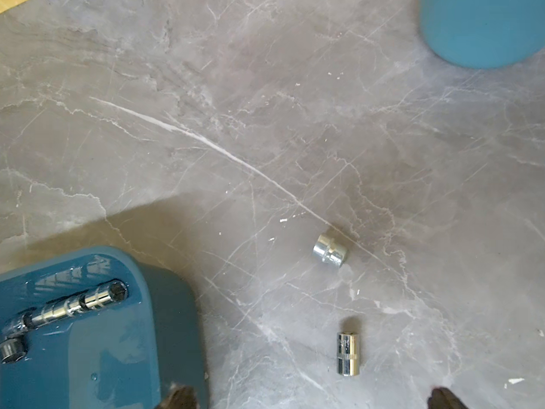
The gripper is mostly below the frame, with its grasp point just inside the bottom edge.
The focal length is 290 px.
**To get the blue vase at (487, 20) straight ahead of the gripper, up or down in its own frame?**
Up

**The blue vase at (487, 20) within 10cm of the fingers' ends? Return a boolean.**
False

